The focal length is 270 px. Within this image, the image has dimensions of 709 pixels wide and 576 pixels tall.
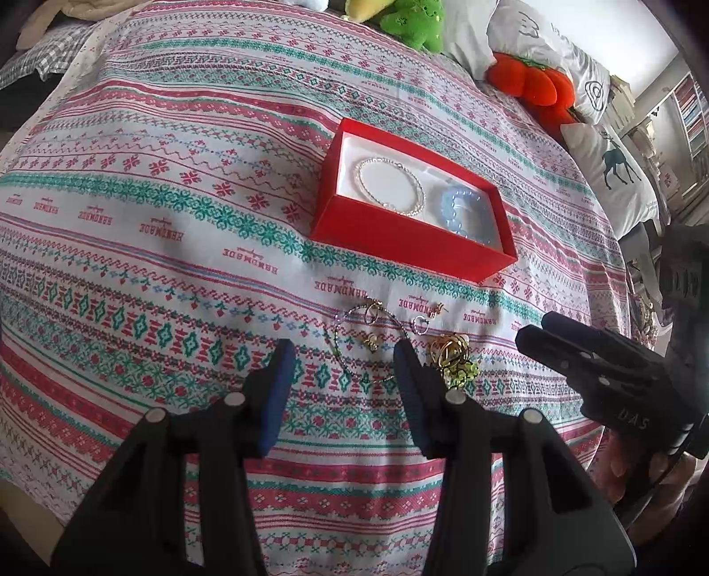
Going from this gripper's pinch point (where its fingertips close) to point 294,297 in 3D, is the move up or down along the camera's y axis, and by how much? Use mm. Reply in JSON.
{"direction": "up", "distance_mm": 23}

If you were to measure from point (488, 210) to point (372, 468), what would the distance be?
0.25 metres

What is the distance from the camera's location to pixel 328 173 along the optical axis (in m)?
0.20

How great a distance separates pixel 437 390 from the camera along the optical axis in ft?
0.27

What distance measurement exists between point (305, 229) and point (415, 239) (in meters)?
0.09

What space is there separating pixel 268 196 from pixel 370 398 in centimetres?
16.8

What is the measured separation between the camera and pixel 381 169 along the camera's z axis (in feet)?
0.70

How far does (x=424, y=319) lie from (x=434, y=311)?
0.02 metres

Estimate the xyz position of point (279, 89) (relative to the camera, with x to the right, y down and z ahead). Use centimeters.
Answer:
(-6.7, -20.1, 23.3)

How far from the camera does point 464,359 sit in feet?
0.70

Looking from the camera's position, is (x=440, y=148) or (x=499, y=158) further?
(x=499, y=158)

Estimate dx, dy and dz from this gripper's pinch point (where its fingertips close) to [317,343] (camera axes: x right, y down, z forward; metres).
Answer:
(-0.016, 0.008, 0.047)

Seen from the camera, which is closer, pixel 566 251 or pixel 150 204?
pixel 150 204

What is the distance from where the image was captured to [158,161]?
0.526 feet

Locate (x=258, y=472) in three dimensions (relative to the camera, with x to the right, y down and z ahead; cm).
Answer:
(-5.0, 11.5, 12.7)

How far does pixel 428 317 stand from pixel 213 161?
22.0cm

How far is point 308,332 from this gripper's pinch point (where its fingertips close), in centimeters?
5.1

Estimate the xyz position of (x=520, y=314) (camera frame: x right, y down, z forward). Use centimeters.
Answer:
(20.6, 4.1, 26.6)

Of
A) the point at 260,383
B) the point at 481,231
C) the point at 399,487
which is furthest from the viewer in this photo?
the point at 481,231

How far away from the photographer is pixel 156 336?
0.14 m

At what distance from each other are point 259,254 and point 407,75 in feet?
1.21

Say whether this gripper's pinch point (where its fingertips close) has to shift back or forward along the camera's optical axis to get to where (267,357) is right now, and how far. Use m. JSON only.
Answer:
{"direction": "forward", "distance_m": 0.032}

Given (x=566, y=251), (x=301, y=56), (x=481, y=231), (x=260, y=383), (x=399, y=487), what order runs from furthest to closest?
(x=566, y=251) → (x=301, y=56) → (x=481, y=231) → (x=399, y=487) → (x=260, y=383)

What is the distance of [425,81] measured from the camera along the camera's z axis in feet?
1.10

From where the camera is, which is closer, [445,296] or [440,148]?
[445,296]

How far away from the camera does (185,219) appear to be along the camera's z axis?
16.0 cm

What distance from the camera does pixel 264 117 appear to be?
0.22 m
